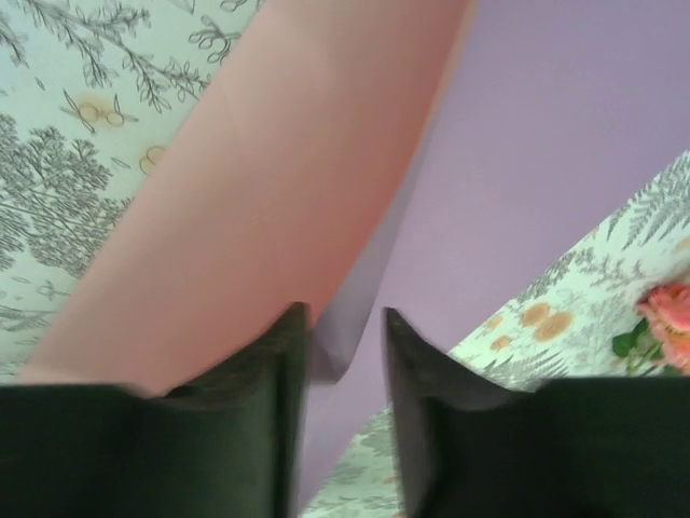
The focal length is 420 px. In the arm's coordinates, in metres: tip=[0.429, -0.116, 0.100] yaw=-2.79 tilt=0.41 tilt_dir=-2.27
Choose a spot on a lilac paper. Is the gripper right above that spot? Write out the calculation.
Lilac paper: pixel (566, 110)
Spot straight below the gripper: (285, 197)
Offset right in the picture ≈ 0.155 m
Offset up in the picture ≈ 0.028 m
Picture right, in the arm's axes = (cos(yaw), sin(yaw)) = (cos(-2.79), sin(-2.79)) = (-0.939, -0.344)
Picture up, in the arm's axes = (-sin(yaw), cos(yaw)) = (0.344, -0.939)
Move = offset right * picture right + offset up * picture up = 0.155 * (-0.939, -0.344) + 0.028 * (0.344, -0.939) = (-0.136, -0.080) m
Goal = tip + move = (0.429, -0.116) + (-0.136, -0.080) = (0.293, -0.196) m
Distance to move = sqrt((-0.136)^2 + (-0.080)^2) = 0.158 m
Lined up (within 0.02 m)? 0.158 >= 0.02, so no
